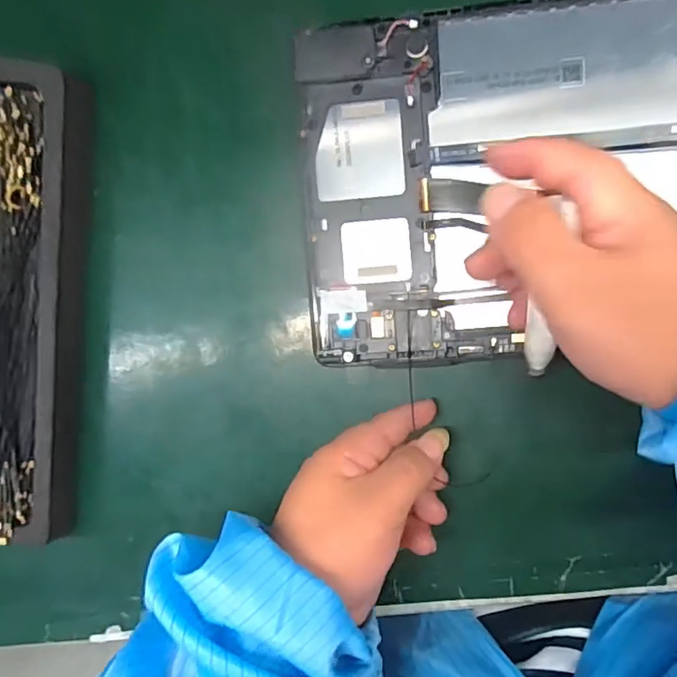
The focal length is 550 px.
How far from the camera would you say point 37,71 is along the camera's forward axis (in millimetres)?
317

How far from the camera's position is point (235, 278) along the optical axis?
0.315 meters

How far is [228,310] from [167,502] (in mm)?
115

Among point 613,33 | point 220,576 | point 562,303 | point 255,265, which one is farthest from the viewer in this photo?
point 255,265

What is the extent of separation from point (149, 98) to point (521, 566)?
0.315 metres

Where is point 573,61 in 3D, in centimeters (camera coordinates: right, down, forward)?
(10.4, -11.9, 24.1)

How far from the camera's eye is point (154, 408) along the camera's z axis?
328 millimetres

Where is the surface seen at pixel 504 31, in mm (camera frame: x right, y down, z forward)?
(75, -132, 249)

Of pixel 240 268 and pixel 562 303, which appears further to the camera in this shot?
pixel 240 268

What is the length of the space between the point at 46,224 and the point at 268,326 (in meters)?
0.119

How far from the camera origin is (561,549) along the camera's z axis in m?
0.270

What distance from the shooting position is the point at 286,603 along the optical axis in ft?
0.670

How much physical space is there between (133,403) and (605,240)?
0.265 metres

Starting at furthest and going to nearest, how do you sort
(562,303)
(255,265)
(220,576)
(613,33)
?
(255,265) → (613,33) → (220,576) → (562,303)

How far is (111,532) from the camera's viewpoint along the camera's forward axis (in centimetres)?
34.3

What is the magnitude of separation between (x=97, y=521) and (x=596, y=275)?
0.310 metres

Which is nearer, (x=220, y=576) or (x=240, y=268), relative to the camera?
(x=220, y=576)

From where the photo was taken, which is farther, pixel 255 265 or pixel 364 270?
pixel 255 265

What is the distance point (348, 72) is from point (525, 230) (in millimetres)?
127

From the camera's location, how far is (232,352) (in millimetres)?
316

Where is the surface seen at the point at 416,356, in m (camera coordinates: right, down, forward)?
(0.039, 0.010, 0.263)

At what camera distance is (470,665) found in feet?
0.813

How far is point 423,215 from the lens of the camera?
260mm
